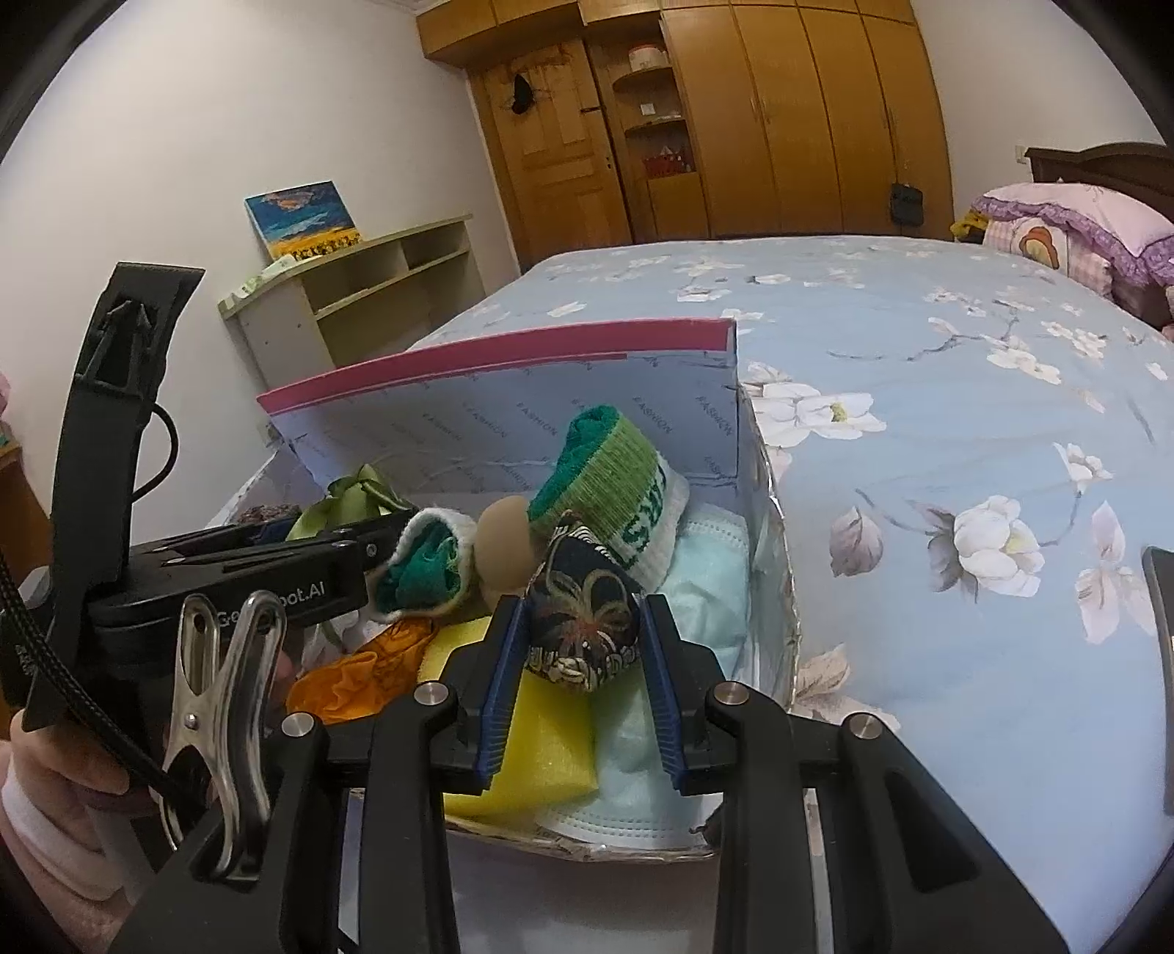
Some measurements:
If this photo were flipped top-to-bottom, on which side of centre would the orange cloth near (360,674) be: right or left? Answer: Left.
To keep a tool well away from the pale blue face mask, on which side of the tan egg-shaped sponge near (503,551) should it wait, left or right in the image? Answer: Left.
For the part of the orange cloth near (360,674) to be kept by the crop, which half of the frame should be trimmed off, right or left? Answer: Right.
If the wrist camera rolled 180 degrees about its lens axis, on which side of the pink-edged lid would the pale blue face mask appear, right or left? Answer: Left.
